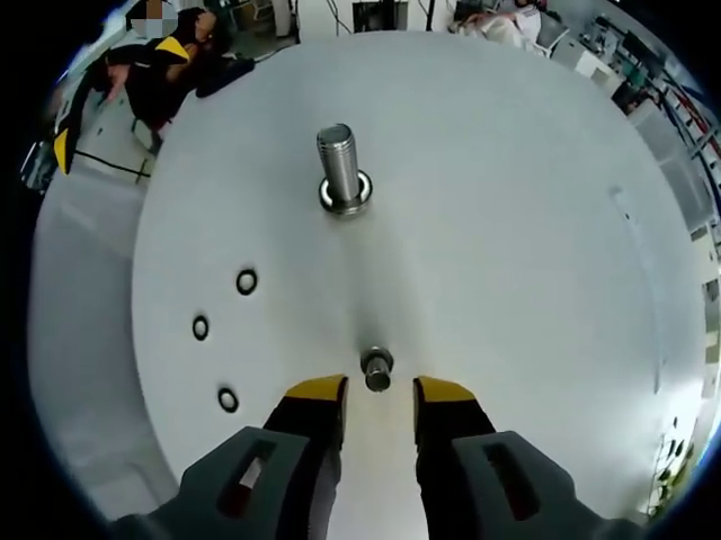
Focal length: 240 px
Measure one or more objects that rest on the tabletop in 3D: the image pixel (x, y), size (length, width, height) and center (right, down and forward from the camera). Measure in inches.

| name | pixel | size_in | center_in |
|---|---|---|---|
| large silver metal bolt | [376, 363] | [0.9, 0.7, 0.8] | [0.4, 2.1, 4.8] |
| large silver metal bolt | [345, 189] | [1.3, 0.9, 2.6] | [-0.4, -2.0, 5.2] |

